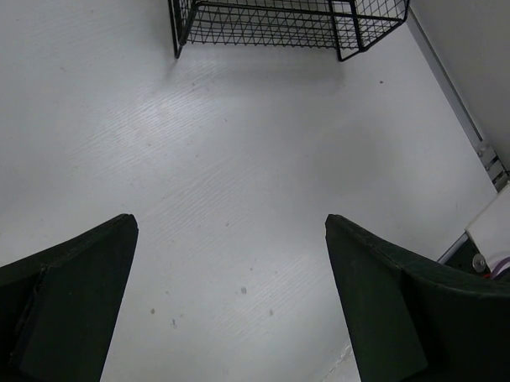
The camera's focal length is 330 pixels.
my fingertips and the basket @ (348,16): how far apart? About 0.392 metres.
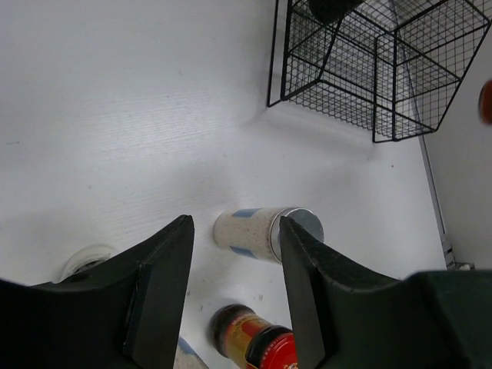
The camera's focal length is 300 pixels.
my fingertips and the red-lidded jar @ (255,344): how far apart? About 0.203 metres.
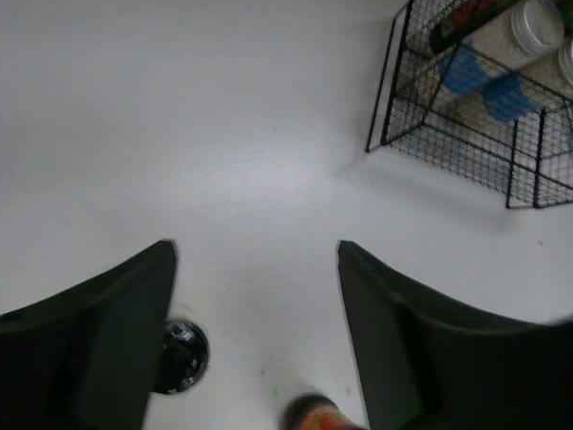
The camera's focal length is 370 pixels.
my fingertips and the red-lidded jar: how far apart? About 0.297 metres.
